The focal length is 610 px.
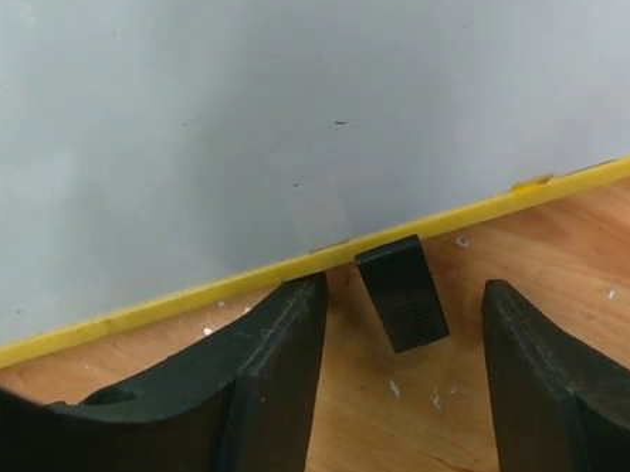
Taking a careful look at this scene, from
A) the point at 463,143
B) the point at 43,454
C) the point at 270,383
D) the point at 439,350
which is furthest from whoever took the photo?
the point at 439,350

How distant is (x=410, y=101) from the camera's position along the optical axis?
11.6 centimetres

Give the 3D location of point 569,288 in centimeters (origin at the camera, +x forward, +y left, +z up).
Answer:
(14.6, -6.4, -1.3)

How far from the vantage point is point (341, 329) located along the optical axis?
154mm

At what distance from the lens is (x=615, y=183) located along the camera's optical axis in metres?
0.147

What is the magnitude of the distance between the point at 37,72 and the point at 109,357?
0.076m

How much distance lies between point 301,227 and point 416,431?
0.192ft

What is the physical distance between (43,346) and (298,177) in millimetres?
83

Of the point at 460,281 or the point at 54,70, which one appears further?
the point at 460,281

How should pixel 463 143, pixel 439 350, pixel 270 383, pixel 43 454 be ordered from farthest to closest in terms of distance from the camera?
pixel 439 350 > pixel 463 143 > pixel 270 383 > pixel 43 454

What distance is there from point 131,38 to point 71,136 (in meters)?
0.025

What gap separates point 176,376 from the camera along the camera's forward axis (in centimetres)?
8.7

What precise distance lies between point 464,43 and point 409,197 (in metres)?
0.035

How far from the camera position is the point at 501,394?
116 mm

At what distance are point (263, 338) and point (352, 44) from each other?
54 millimetres

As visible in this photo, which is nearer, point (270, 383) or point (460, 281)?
point (270, 383)

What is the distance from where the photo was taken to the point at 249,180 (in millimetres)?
128

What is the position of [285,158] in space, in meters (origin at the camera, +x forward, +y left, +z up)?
(0.124, 0.005, 0.016)

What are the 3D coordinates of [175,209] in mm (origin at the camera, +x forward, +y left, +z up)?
(134, 29, 6)

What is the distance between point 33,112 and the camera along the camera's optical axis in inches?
4.72

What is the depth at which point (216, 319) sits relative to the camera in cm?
15.9

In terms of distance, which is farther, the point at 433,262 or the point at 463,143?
the point at 433,262

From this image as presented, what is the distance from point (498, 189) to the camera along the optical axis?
0.128 meters
